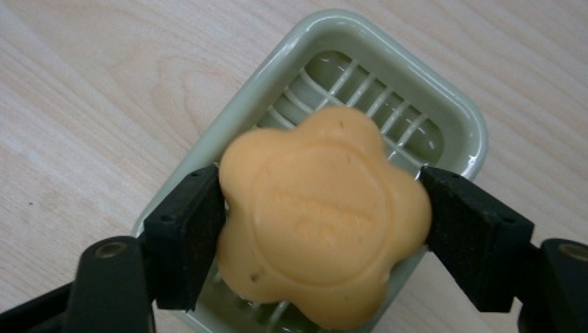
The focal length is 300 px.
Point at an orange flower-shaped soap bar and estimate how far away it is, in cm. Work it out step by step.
Location: (329, 210)
Edge pixels: (220, 175), (417, 246)
Span in pixels = √((417 - 220)² + (246 - 175)²) = 209 px
Actual span ≈ 5.4 cm
Distance = focal length · actual span / span in pixels = 300 · 5.4 / 209 = 7.8 cm
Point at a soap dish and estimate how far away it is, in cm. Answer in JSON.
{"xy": [337, 64], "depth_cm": 12.2}
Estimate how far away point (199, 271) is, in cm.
7.3
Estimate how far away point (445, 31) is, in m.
0.145
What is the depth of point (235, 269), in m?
0.077
